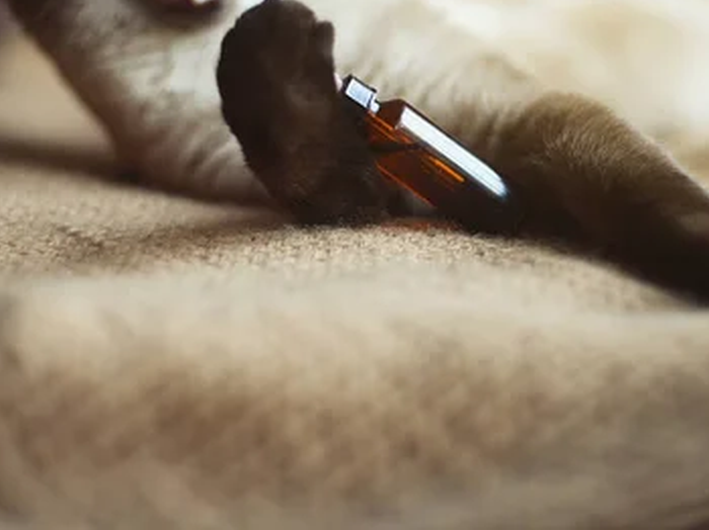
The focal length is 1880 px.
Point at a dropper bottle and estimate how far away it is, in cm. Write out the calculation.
Pixel: (430, 160)
Endpoints: (339, 85), (509, 227)
Span in pixels = √((509 − 339)² + (227 − 85)²) = 222 px
Real span ≈ 6.6 cm
Distance from the camera = focal length × real span ÷ span in pixels = 1880 × 6.6 ÷ 222 = 55.9 cm
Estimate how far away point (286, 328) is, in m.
0.467
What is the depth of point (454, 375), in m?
0.458
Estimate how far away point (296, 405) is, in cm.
45.1
